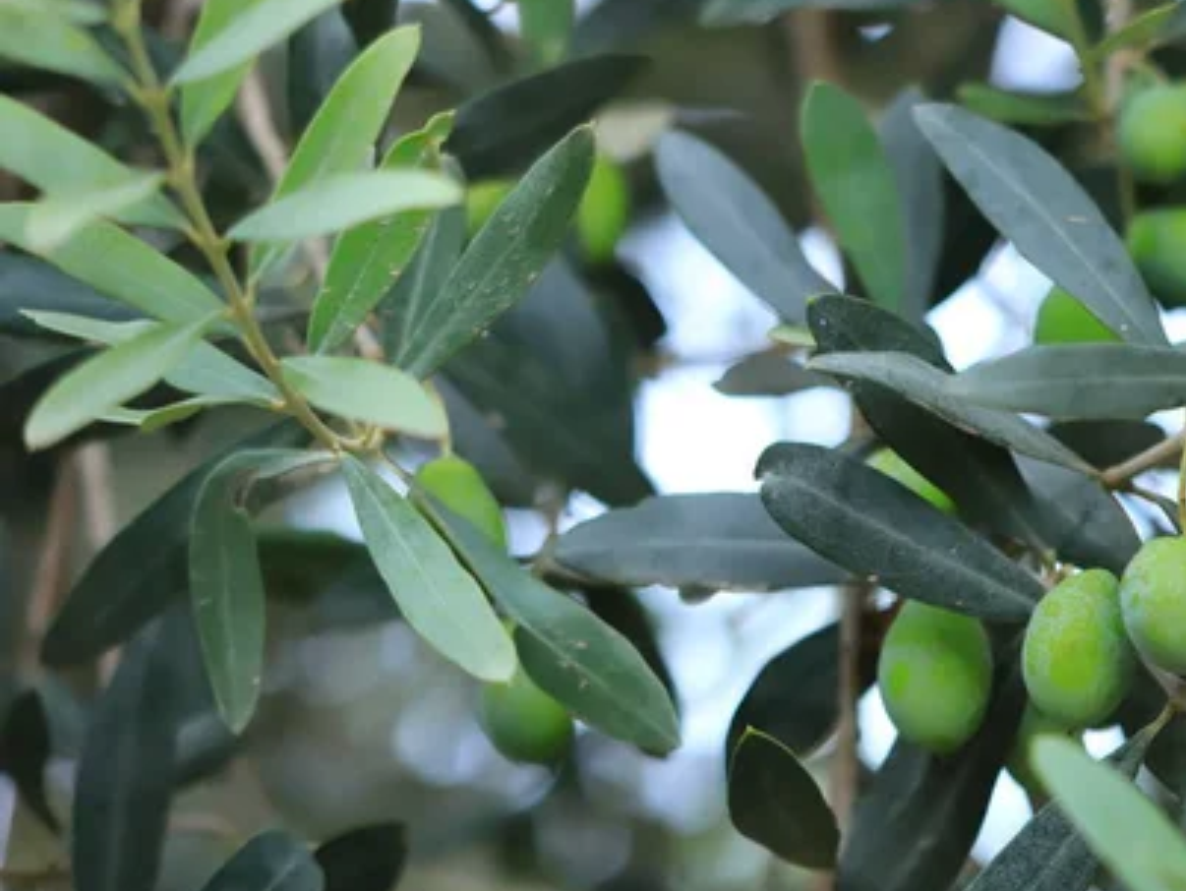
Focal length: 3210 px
Measure the spot at pixel <933, 812> to the unripe olive located at <1078, 650>, straight line. I need it in m. Just the number.
0.08
Measure the spot at pixel <736, 231> to the spot at pixel <644, 562>, straight line. I need it in m. Just the number.
0.06
From the camera, how far is the spot at pixel <644, 562>? I need it in m. Just the number.
0.52
Find the depth of the unripe olive located at <1078, 650>. I need it in m. Just the number.
0.45
